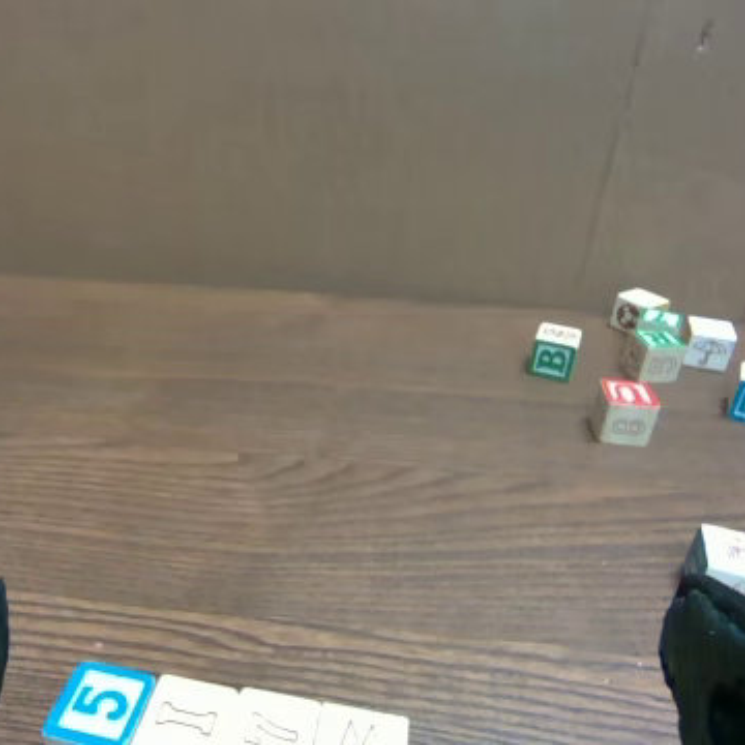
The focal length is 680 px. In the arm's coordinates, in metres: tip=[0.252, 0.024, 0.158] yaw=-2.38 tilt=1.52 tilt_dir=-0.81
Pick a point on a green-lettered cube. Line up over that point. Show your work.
Green-lettered cube: pixel (555, 354)
Spot straight below the gripper: below the picture
Error right in the picture ~ 0.186 m
Error up in the picture ~ 0.368 m
Picture right, in the arm's axes = (cos(yaw), sin(yaw)) = (cos(-2.38), sin(-2.38)) = (-0.724, -0.690)
Picture up, in the arm's axes = (-sin(yaw), cos(yaw)) = (0.690, -0.724)
Move = error right * picture right + error up * picture up = 0.186 * (-0.724, -0.690) + 0.368 * (0.690, -0.724) = (0.119, -0.395) m
Target = tip + move = (0.252, 0.024) + (0.119, -0.395) = (0.371, -0.371) m
Length of the move = sqrt(0.119**2 + (-0.395)**2) = 0.413 m
Lined up to begin with (within 0.02 m)? 0.413 >= 0.02, so no
